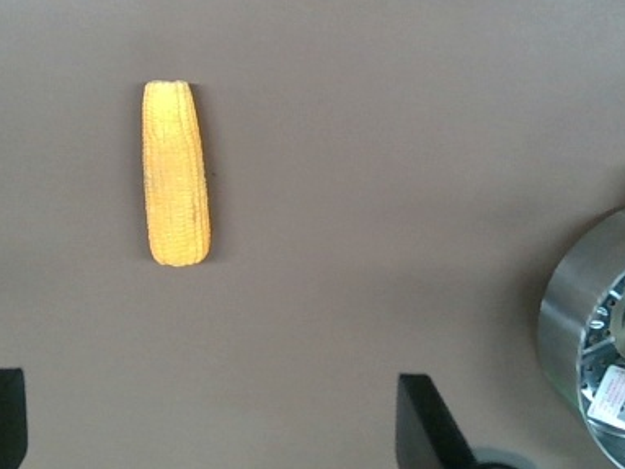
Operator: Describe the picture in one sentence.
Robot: An ear of corn lies on a plain grey-brown surface, with a round metallic object partly in view at the right and dark gripper fingers at the bottom edge.
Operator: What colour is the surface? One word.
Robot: Grey
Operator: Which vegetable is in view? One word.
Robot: Corn
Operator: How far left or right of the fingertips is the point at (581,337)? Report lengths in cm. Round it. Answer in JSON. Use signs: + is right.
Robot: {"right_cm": 27}
